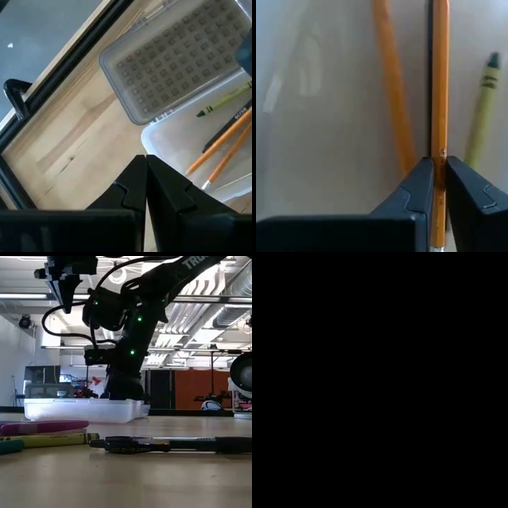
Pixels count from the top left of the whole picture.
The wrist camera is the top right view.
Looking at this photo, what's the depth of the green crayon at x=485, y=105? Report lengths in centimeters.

Roughly 13.2cm

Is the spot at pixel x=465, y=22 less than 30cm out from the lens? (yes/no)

Yes

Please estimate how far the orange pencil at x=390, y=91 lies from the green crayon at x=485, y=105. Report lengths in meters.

Roughly 0.061m

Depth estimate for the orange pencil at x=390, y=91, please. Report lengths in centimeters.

Roughly 11.6cm

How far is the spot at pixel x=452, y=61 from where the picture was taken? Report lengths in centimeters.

Roughly 12.6cm

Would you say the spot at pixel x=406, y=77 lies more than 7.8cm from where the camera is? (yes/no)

Yes

